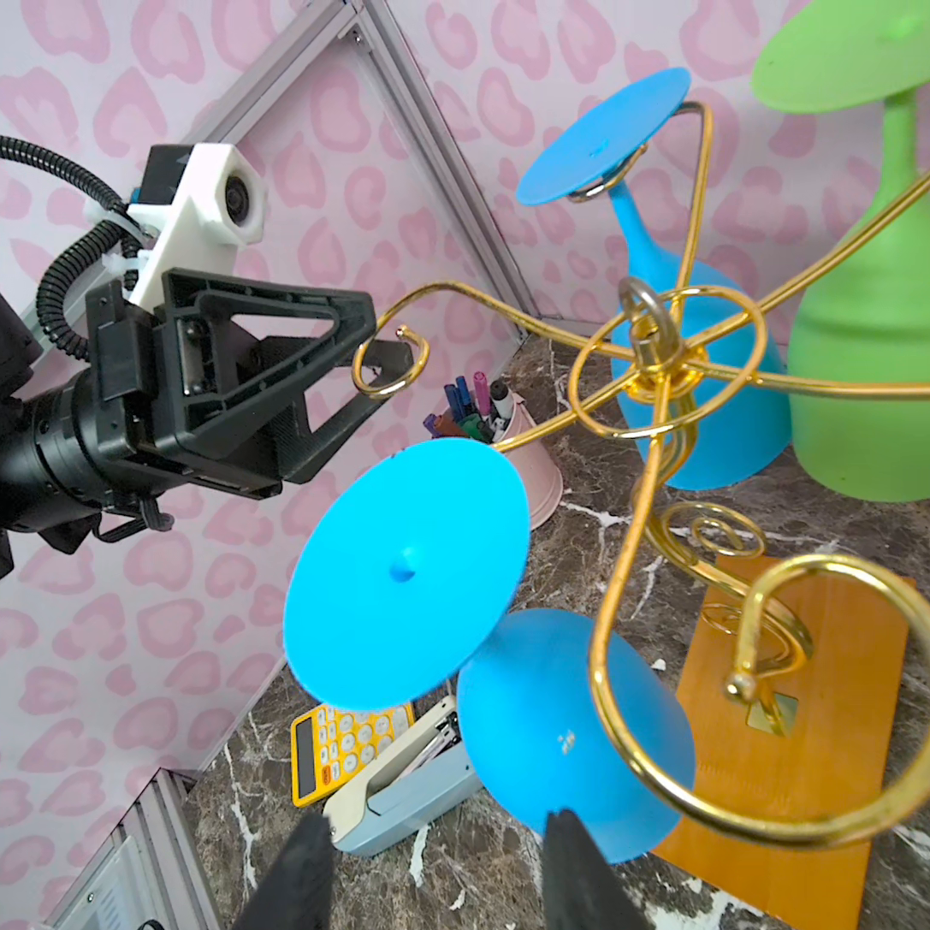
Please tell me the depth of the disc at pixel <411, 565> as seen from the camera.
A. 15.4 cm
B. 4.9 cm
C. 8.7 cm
A. 15.4 cm
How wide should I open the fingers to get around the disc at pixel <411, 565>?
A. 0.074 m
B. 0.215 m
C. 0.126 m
A. 0.074 m
